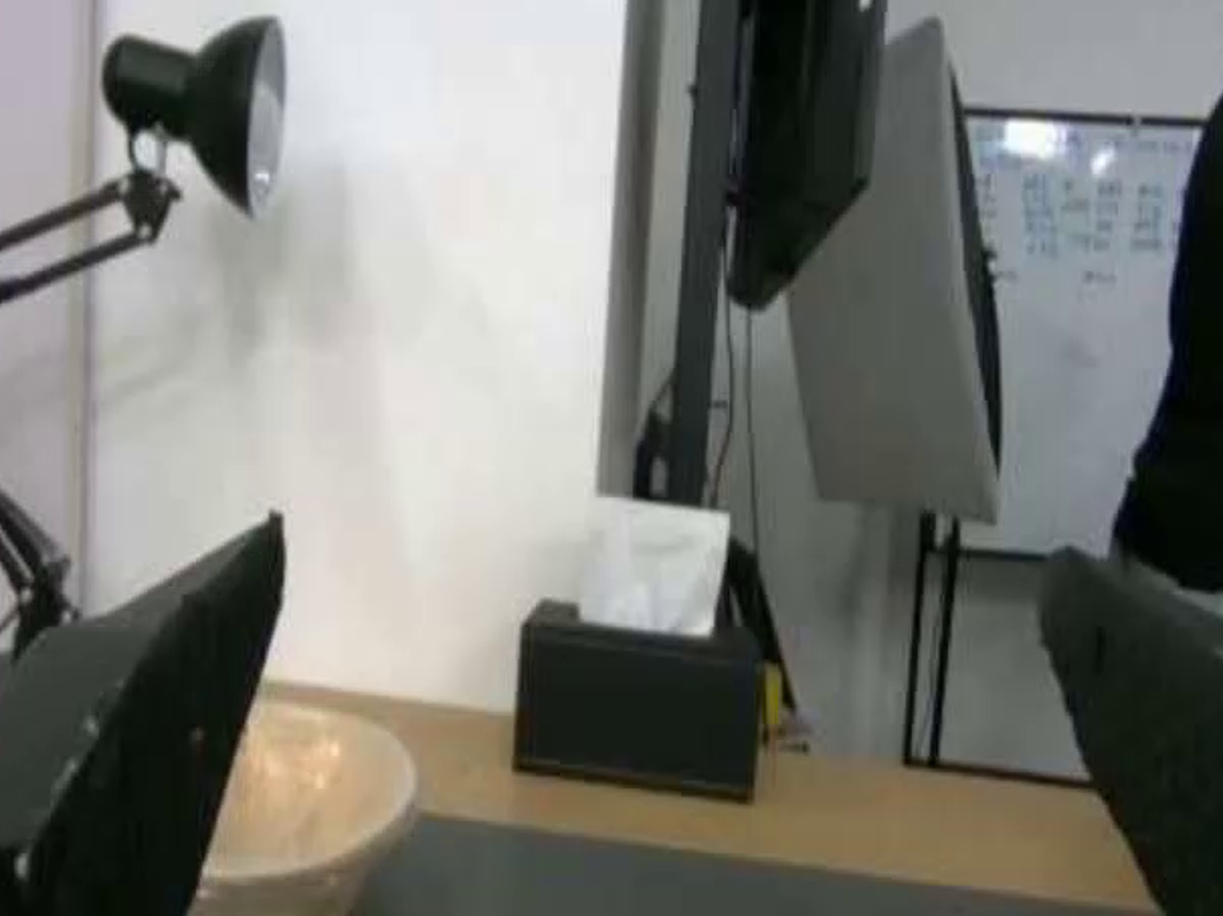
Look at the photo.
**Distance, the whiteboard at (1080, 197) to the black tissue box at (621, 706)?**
93.8 inches

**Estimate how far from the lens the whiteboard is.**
102.4 inches

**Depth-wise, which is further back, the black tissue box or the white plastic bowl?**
the black tissue box

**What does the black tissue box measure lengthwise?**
7.6 inches

